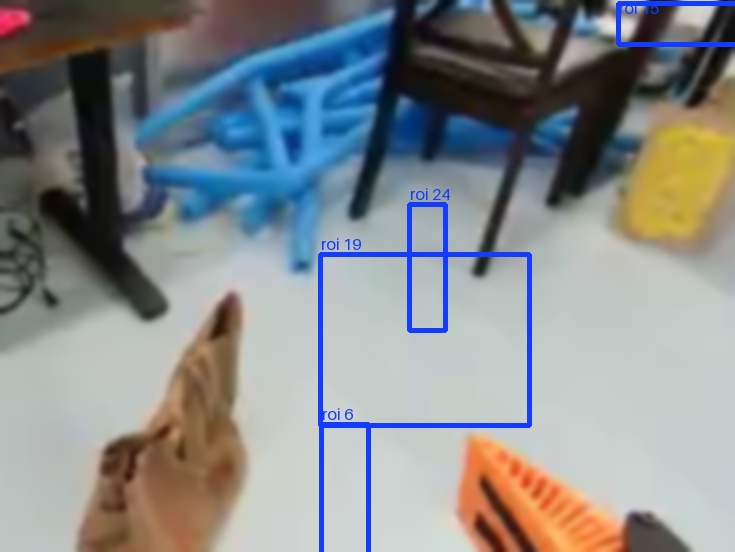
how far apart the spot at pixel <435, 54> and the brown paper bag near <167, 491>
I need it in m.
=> 1.14 m.
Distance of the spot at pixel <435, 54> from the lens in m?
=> 1.59 m.
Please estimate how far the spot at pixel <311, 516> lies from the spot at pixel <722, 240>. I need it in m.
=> 1.44 m.
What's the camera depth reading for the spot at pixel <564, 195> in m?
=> 2.11 m.
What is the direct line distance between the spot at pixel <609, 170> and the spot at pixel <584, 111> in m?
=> 0.39 m.
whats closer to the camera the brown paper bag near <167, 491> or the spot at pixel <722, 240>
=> The brown paper bag near <167, 491>.
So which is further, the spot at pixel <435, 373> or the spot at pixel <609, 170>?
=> The spot at pixel <609, 170>.
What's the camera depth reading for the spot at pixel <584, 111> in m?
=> 1.94 m.
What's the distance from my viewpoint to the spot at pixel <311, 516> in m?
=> 1.12 m.
